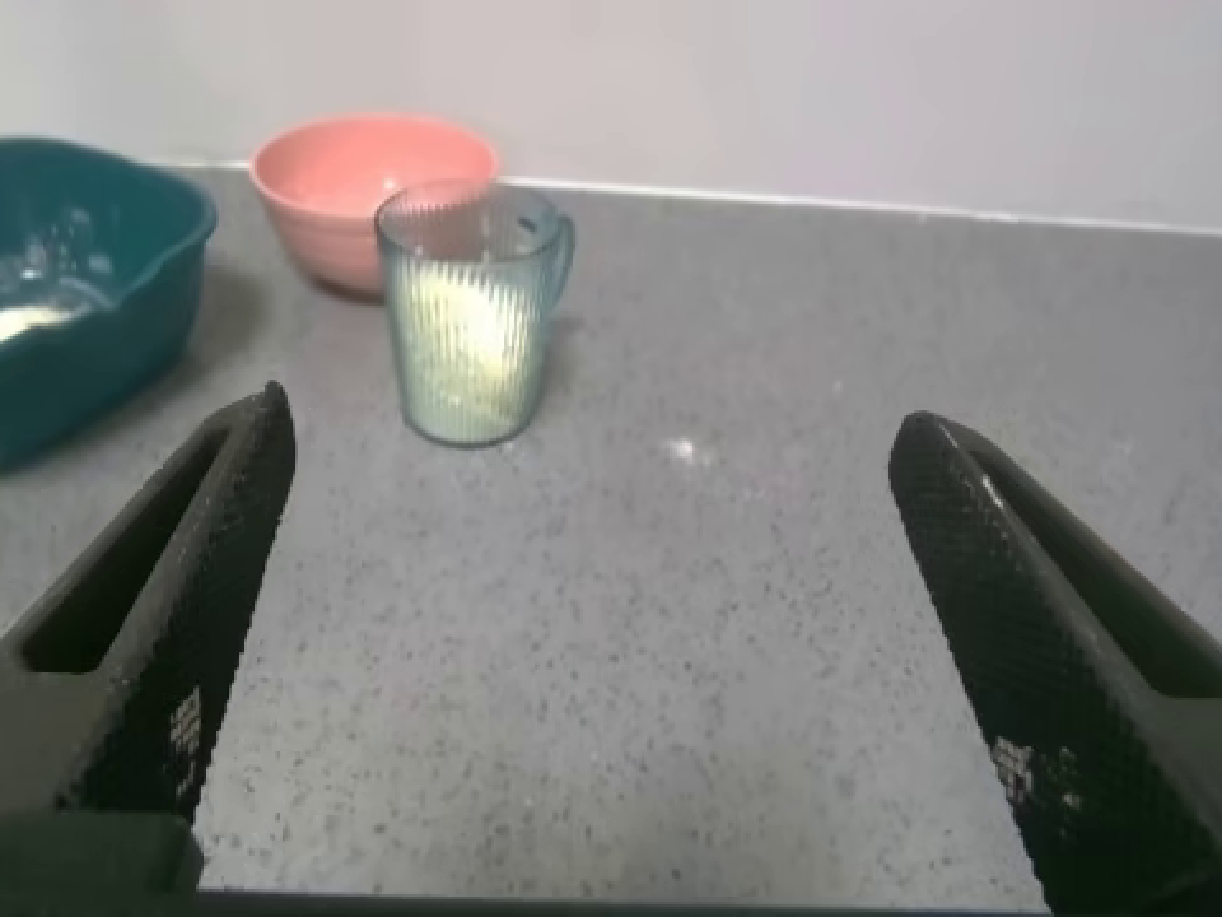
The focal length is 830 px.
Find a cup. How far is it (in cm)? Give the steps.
Location: (474, 240)
Edge pixels: (474, 182), (474, 444)
Span in pixels = 444 − 182 = 262 px
True span ≈ 13.1 cm
Distance = focal length × true span ÷ span in pixels = 830 × 13.1 ÷ 262 = 41.5 cm
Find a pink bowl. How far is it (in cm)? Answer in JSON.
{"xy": [334, 166], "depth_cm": 53.9}
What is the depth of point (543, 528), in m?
0.383
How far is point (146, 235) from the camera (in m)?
0.471
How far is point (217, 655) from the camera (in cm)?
9.2
